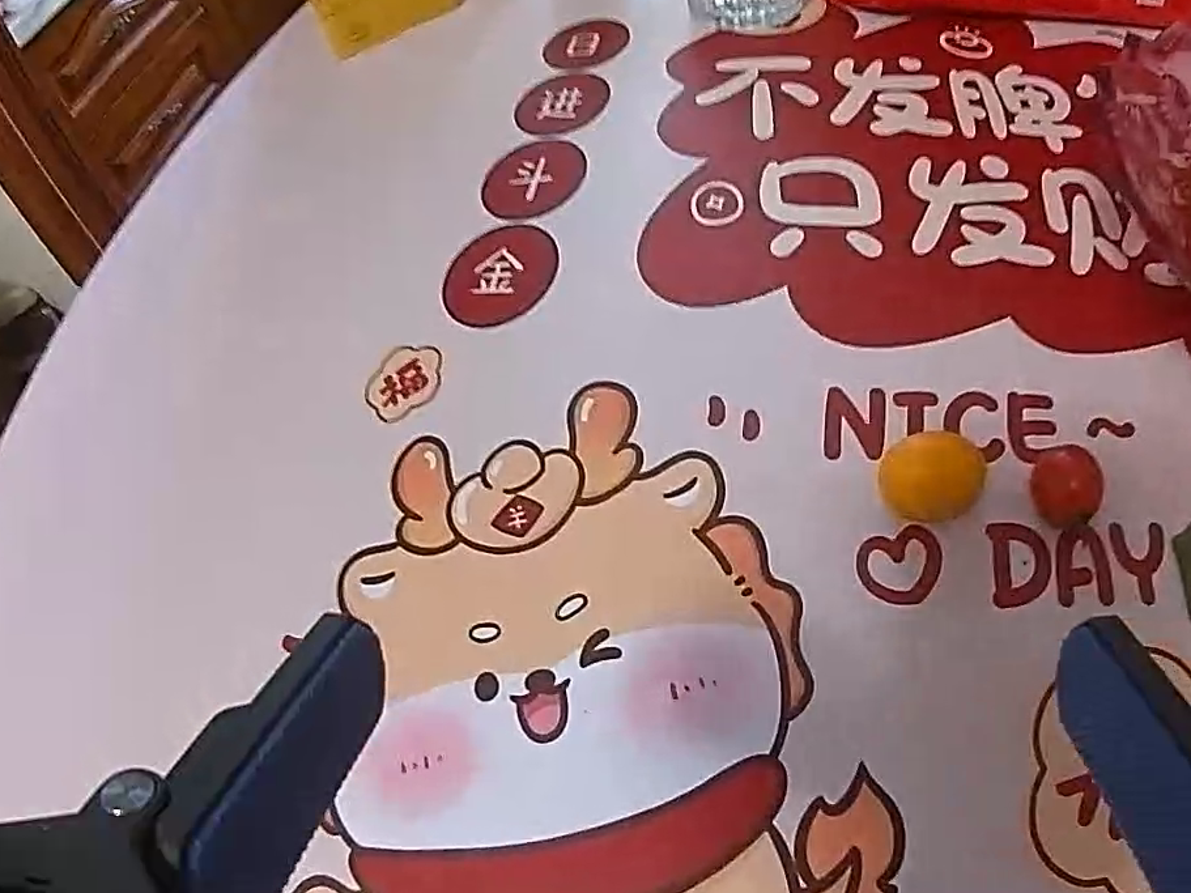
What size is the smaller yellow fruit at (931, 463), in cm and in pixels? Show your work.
Physical size ≈ 3.0 cm
Opposite edges: (931, 432), (931, 522)
Apparent size = 522 − 432 = 90 px
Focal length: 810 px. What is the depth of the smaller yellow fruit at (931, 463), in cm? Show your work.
Depth = focal length × physical size ÷ apparent size = 810 × 3.0 ÷ 90 = 27.0 cm
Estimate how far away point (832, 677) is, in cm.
24.3
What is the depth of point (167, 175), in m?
0.450
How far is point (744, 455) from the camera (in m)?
0.292
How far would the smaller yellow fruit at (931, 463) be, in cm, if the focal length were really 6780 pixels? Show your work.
Depth = focal length × physical size ÷ apparent size = 6780 × 3.0 ÷ 90 = 226.0 cm
